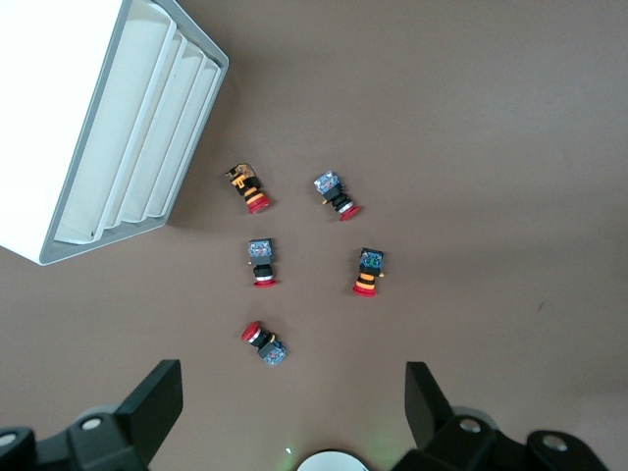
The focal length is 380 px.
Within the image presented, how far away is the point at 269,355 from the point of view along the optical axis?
0.654m

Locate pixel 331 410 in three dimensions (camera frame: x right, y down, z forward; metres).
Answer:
(0.026, 0.313, 0.694)

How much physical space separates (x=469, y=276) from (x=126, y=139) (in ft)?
1.783

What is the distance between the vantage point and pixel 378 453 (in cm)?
70.7

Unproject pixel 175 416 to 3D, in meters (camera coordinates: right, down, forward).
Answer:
(-0.054, 0.067, 0.143)

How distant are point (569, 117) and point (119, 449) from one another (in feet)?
2.312

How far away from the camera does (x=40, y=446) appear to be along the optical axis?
0.338 feet

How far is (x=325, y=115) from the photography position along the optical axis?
59.8 centimetres

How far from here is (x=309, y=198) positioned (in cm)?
62.4

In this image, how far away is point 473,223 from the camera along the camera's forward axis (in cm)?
62.1

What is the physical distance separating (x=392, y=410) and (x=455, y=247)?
31.7 cm

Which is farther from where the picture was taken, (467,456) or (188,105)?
(188,105)

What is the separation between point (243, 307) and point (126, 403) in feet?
1.820

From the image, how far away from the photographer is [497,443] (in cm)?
10.2

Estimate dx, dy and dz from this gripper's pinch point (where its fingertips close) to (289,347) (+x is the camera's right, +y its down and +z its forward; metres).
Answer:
(-0.038, 0.129, 0.509)

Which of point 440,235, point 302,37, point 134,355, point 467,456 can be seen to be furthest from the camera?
point 134,355

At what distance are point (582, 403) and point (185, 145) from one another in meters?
0.811

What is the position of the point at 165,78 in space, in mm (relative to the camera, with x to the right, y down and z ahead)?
(-178, -188, 442)

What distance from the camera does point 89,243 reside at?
1.378 feet

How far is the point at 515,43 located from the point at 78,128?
0.596 meters

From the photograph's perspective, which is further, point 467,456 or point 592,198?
point 592,198

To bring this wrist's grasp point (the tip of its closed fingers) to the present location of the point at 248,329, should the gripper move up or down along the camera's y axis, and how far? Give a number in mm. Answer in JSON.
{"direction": "down", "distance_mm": 92}

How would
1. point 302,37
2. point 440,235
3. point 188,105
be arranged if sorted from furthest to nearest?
point 440,235 > point 302,37 > point 188,105

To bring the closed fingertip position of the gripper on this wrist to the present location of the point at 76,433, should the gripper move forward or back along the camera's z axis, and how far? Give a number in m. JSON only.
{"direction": "back", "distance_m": 0.063}

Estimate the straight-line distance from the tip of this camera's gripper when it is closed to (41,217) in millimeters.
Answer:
318

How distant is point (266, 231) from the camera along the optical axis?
0.636 m

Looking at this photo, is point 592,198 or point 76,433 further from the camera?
point 592,198
